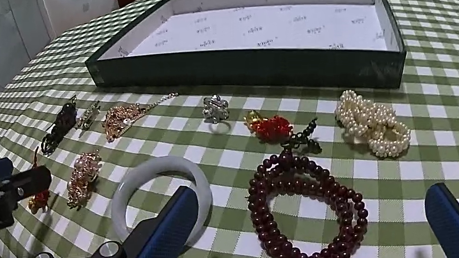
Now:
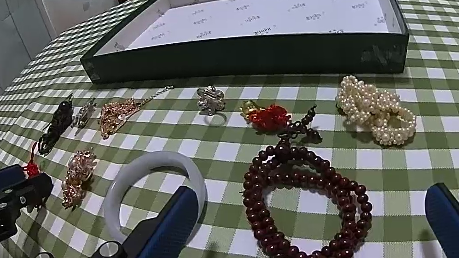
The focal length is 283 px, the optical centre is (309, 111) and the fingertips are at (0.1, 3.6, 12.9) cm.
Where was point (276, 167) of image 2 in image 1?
[279, 175]
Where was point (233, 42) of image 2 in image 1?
[237, 53]
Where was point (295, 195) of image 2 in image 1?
[296, 201]
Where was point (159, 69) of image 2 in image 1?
[163, 76]
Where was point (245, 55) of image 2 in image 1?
[248, 66]
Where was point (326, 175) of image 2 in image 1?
[326, 183]
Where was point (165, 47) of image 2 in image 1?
[170, 55]
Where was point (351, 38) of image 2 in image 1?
[350, 54]
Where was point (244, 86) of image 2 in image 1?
[247, 97]
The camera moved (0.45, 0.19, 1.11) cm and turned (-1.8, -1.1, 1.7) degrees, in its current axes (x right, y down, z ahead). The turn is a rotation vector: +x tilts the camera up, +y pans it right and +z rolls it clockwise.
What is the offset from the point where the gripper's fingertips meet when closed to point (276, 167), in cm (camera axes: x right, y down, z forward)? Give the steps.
Match in image 1: (279, 175)
Lens distortion: small
With the camera's turn undone = (279, 175) rotated by (1.8, 1.1, -1.7) degrees = (286, 166)
Shift in x = 286 - 276 = 10 px
Pixels from centre = 286 - 309 = -23 px
Depth = (focal length × move right - pixels from centre × move ahead) / shift = (283 × 0.45 - (-23) × 1.11) / 10 = (127.35 - (-25.53)) / 10 = 152.88 / 10 = 15.3 cm
Right of the camera = (x - centre x) × depth / focal length = (276 - 309) × 15.3 / 283 = -1.8 cm
Down from the camera = (y - centre y) × depth / focal length = (167 - 111) × 15.3 / 283 = 3.0 cm
Offset = (right, down, depth) - fingertips = (-1.8, 3.0, 15.3) - (0.1, 3.6, 12.9) = (-1.9, -0.6, 2.4) cm
If I closed now, would that point be between the fingertips? no
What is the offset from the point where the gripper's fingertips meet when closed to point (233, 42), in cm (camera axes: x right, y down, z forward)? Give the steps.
Match in image 1: (237, 53)
Lens distortion: small
With the camera's turn undone = (237, 53) rotated by (1.8, 1.1, -1.7) degrees = (240, 46)
Shift in x = 240 - 233 = 7 px, too small to triangulate
Depth ≈ 20.6 cm
Right of the camera ≈ -5.8 cm
Down from the camera ≈ -5.3 cm
Offset = (right, down, depth) - fingertips = (-5.8, -5.3, 20.6) - (0.1, 3.6, 12.9) = (-5.9, -8.9, 7.7) cm
If I closed now, would that point be between the fingertips? no
